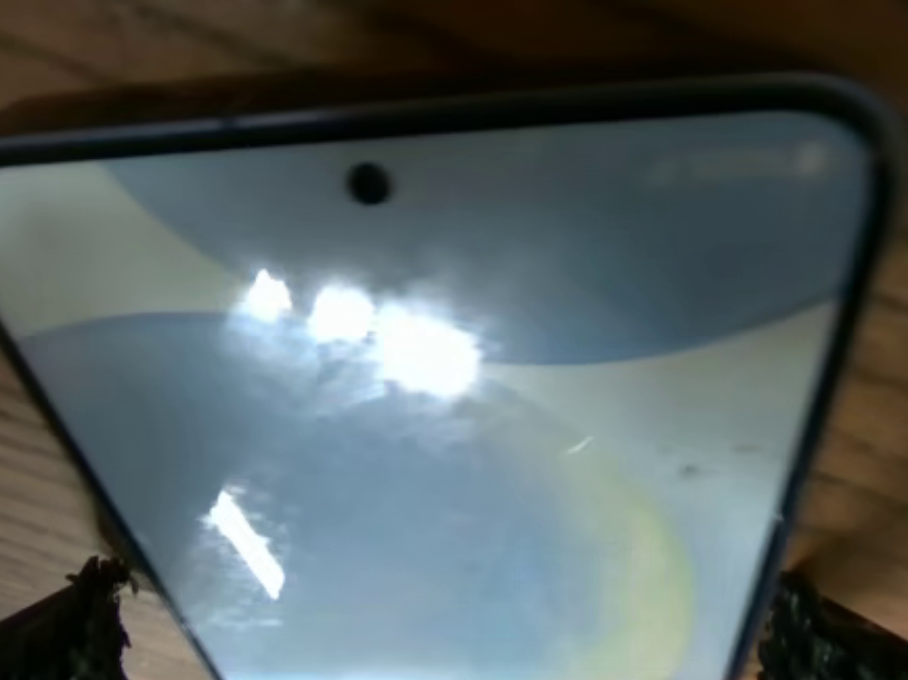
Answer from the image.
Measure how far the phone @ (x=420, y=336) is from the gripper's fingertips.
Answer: Approx. 50 millimeters
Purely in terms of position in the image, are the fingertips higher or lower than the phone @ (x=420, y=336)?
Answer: Lower
